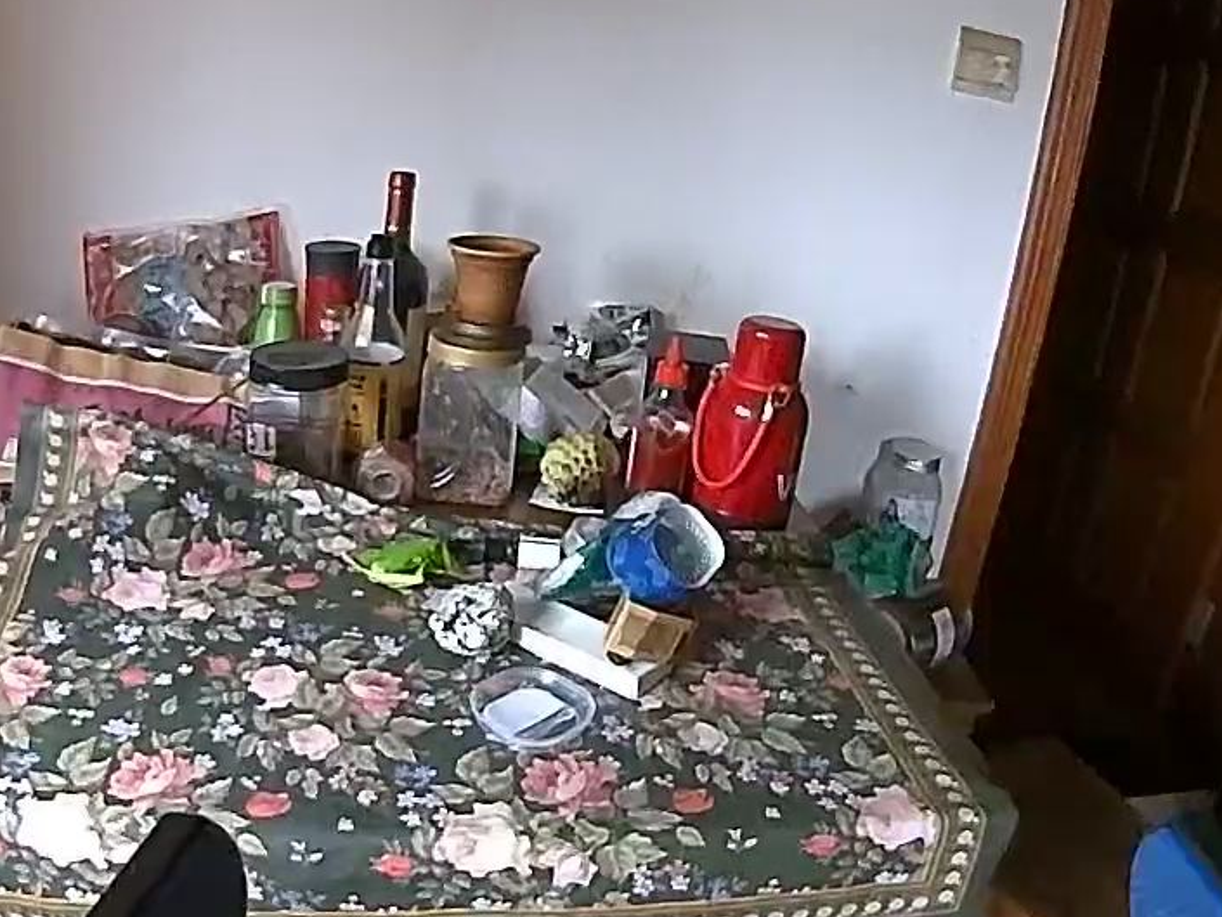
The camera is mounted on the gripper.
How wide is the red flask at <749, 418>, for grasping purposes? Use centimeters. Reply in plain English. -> For the red flask at <749, 418>, the width is 10.2 centimeters.
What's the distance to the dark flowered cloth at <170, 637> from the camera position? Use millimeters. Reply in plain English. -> The camera sees the dark flowered cloth at <170, 637> at a depth of 712 millimeters.
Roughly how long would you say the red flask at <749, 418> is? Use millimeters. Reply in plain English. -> At full length, the red flask at <749, 418> measures close to 198 millimeters.
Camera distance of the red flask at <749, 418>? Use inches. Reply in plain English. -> The camera sees the red flask at <749, 418> at a depth of 38.2 inches.
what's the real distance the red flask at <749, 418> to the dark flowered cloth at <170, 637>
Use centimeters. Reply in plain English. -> The segment joining the red flask at <749, 418> and the dark flowered cloth at <170, 637> has a length of 53.6 centimeters.
